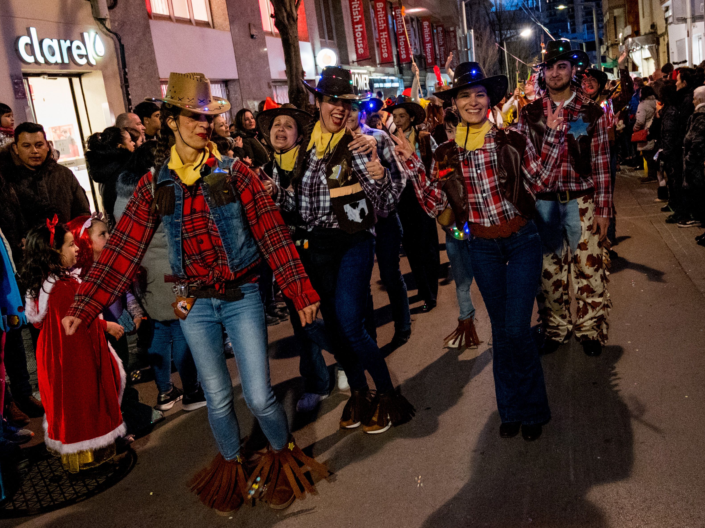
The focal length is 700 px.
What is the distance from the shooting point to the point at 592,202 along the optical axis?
535 centimetres

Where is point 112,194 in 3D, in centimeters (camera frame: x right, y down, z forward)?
(-240, -70, 705)

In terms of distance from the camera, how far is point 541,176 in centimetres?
409

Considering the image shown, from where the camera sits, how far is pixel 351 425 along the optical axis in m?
4.69

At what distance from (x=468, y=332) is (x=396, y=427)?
1633 mm

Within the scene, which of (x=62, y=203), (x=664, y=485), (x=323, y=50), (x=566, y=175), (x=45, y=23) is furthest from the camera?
(x=323, y=50)

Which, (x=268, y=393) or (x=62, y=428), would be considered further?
(x=62, y=428)

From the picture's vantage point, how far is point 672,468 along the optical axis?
364 centimetres

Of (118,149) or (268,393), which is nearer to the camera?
(268,393)

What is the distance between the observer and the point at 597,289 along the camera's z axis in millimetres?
5497

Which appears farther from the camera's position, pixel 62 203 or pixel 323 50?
pixel 323 50

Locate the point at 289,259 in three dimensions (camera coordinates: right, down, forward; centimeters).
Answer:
(-34, -3, 373)

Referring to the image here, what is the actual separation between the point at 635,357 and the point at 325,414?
2.37 metres

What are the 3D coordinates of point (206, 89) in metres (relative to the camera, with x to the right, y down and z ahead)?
(-0.76, -0.91, 3.68)

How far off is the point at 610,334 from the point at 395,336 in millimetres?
1843

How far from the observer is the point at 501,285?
166 inches

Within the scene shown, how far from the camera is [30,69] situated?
11.1 m

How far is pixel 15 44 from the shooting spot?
422 inches

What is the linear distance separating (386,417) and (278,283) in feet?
4.61

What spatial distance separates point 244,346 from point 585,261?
3.01 m

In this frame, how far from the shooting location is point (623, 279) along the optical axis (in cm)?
750

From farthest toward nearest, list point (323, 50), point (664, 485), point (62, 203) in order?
point (323, 50)
point (62, 203)
point (664, 485)

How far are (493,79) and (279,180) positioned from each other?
1666 mm
